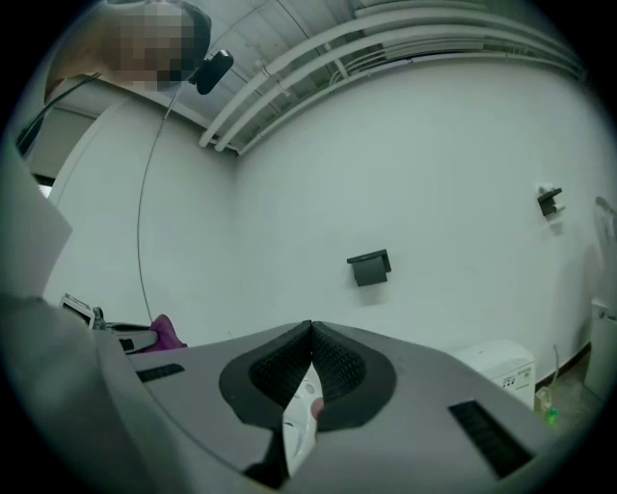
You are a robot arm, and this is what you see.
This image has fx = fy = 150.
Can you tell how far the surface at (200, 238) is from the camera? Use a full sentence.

The distance between the lens and the surface at (200, 238) is 102.9 centimetres.

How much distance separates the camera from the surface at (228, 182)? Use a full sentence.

The surface at (228, 182) lies at roughly 142.2 centimetres from the camera.

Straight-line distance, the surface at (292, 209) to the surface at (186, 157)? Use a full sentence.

The direct distance between the surface at (292, 209) and the surface at (186, 157) works out to 123.0 centimetres.

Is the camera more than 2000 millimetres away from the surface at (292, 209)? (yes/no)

No.

